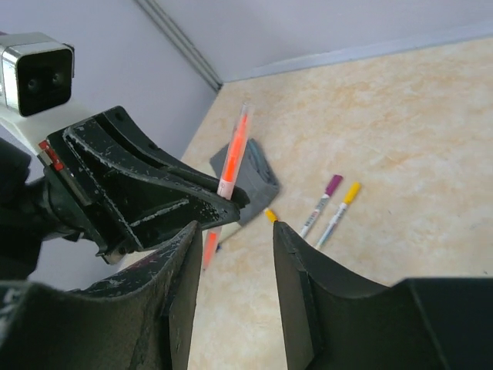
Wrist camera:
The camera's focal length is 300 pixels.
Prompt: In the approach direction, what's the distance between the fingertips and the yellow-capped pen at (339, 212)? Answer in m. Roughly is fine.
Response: 0.20 metres.

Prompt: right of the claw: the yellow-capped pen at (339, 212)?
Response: Yep.

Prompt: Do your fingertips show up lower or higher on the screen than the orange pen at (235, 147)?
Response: Lower.

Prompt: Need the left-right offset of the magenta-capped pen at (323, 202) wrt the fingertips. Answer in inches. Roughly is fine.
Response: 5 inches right.

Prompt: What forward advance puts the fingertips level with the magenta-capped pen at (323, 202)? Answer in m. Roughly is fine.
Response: 0.22 metres.

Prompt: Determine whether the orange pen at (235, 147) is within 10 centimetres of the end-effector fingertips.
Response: Yep.

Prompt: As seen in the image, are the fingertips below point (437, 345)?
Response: Nope.

